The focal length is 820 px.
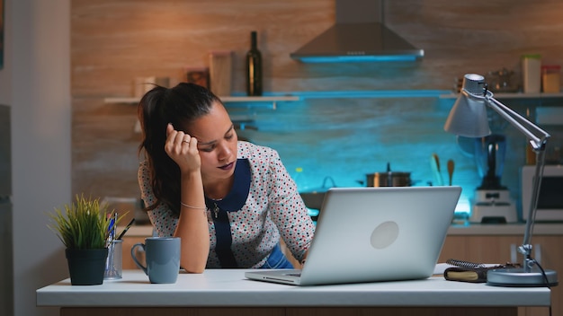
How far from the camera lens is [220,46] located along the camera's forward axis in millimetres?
4859

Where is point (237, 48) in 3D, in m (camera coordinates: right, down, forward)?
(-0.26, -0.65, 4.85)

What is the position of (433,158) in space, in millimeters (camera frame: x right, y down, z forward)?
(856, 3, 4621)

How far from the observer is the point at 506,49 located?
4.69 m

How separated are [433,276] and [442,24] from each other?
301 centimetres

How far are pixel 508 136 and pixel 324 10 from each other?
1289mm

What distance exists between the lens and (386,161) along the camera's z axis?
481 centimetres

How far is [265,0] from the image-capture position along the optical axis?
4828 mm

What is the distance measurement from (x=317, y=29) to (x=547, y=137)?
312cm

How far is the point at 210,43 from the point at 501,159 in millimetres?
1815

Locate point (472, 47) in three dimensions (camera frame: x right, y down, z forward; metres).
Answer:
(1.10, -0.64, 4.71)

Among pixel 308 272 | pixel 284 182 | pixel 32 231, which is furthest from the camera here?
pixel 32 231

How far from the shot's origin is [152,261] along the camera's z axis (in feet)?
6.15

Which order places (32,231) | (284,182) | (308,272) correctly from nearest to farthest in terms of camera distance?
1. (308,272)
2. (284,182)
3. (32,231)

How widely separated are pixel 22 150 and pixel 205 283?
2736 mm

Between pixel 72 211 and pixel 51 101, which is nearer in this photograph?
pixel 72 211

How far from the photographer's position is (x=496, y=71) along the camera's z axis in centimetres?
462

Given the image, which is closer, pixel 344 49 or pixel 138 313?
pixel 138 313

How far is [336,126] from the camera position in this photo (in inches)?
190

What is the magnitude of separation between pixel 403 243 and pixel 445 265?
0.44 metres

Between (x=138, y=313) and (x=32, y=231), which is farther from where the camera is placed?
(x=32, y=231)

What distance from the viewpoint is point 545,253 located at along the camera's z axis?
13.5 ft

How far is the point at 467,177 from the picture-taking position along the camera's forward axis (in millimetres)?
4738
